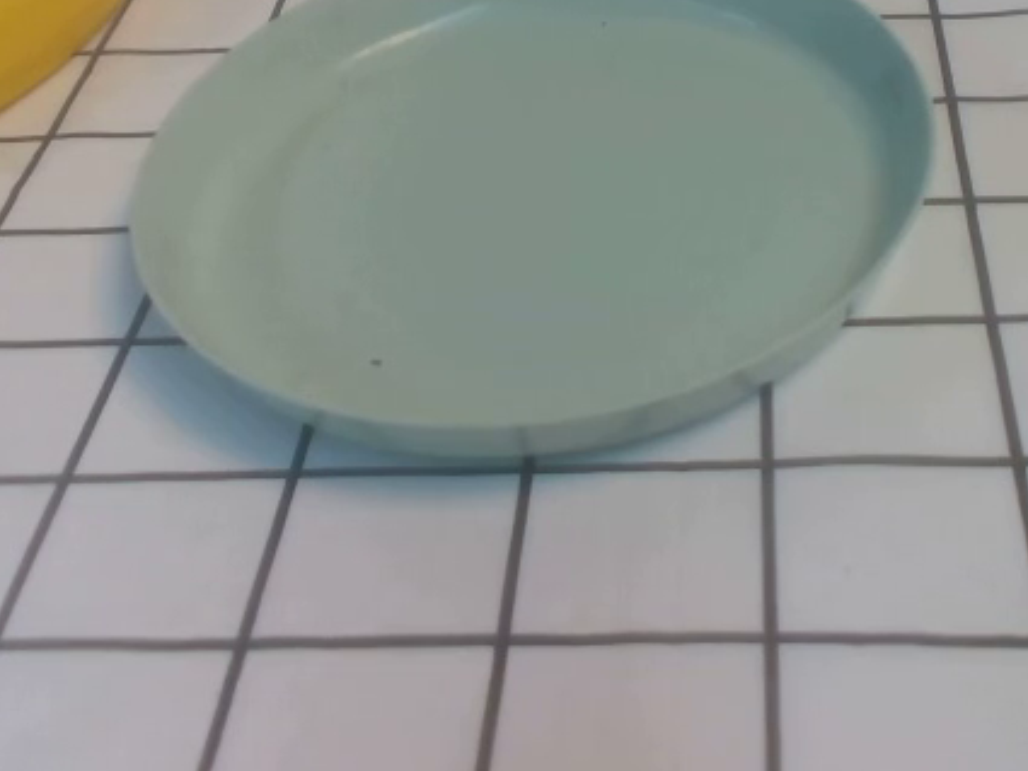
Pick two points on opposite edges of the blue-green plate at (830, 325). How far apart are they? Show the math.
Physical span ≈ 18.7 cm
Edge pixels: (140, 267), (933, 127)
Span in the image = sqrt((933 - 140)^2 + (267 - 127)^2) = 805 px
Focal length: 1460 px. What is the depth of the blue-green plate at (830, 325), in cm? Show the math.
Depth = focal length * physical span / span in the image = 1460 * 18.7 / 805 = 33.9 cm
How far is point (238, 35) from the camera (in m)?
0.437
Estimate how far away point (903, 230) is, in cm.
32.4
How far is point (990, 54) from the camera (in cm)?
39.8
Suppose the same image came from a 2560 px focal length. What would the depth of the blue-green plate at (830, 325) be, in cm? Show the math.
Depth = focal length * physical span / span in the image = 2560 * 18.7 / 805 = 59.5 cm
